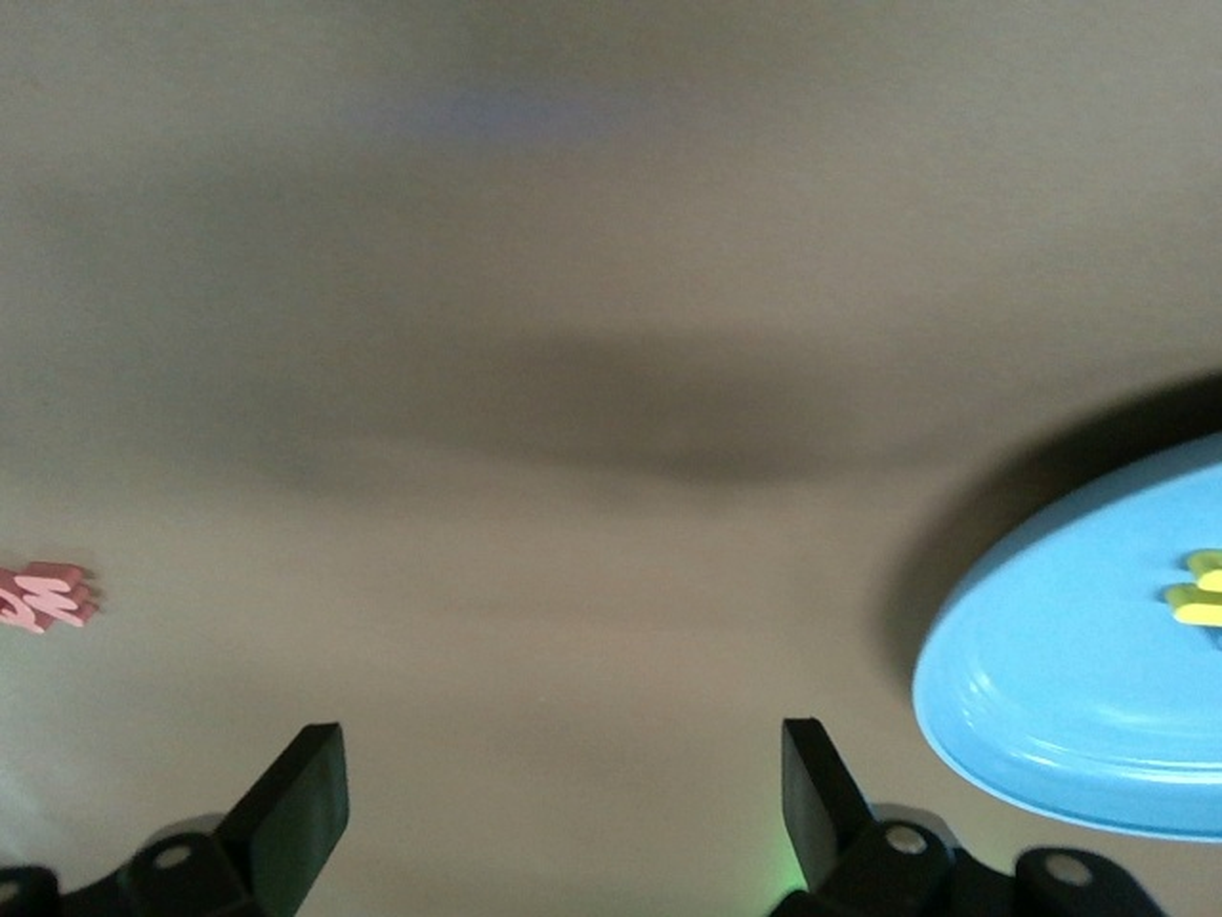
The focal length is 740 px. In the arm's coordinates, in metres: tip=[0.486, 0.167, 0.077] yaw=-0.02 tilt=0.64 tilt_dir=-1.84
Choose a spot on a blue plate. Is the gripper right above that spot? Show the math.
Blue plate: at (1062, 688)
Spot straight below the gripper: (622, 483)
Offset right in the image ≈ 0.150 m
Offset up in the image ≈ -0.070 m
Image right, in the arm's axes = (cos(yaw), sin(yaw)) = (cos(-0.02), sin(-0.02)) = (1.000, -0.020)
Image up, in the arm's axes = (-sin(yaw), cos(yaw)) = (0.020, 1.000)
Move = offset right · image right + offset up · image up = 0.150 · (1.000, -0.020) + (-0.070) · (0.020, 1.000) = (0.149, -0.073) m
New position = tip + move = (0.486, 0.167) + (0.149, -0.073) = (0.635, 0.094) m
Length of the move = √(0.149² + (-0.073)²) = 0.166 m
Lined up (within 0.02 m)? 0.166 ≥ 0.02, so no
